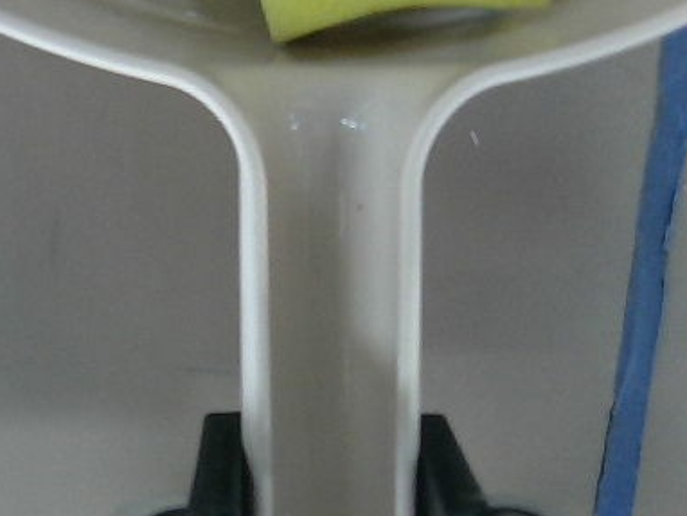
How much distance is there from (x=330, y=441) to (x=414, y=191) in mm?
45

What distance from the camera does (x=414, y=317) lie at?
0.457ft

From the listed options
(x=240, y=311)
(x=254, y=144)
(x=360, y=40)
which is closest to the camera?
(x=254, y=144)

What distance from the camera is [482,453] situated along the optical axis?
9.01 inches

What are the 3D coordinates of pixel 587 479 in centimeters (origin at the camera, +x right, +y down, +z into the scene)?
(6.7, 6.1, 23.4)

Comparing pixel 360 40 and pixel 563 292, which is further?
pixel 563 292

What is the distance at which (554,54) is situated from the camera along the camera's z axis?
5.49 inches

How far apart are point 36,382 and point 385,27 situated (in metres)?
0.13

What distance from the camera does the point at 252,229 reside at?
135 millimetres

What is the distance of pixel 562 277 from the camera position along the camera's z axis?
0.741 feet

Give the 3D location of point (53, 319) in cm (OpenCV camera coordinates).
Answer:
(-7.6, 1.6, 21.2)

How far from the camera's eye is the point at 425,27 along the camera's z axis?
17.2 cm

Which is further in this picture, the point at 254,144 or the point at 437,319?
the point at 437,319

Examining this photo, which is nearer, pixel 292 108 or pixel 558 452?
pixel 292 108

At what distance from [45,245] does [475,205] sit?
0.366 feet

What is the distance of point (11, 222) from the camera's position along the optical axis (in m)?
0.21

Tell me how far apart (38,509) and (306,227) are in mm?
132

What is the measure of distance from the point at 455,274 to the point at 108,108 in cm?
9.9

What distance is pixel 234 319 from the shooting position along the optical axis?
0.713ft

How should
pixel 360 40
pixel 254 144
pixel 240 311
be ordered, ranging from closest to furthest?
pixel 254 144
pixel 360 40
pixel 240 311

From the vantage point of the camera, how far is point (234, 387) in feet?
0.72

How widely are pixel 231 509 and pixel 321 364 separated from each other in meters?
0.03

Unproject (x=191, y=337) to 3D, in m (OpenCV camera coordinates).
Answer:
(-0.040, 0.021, 0.217)
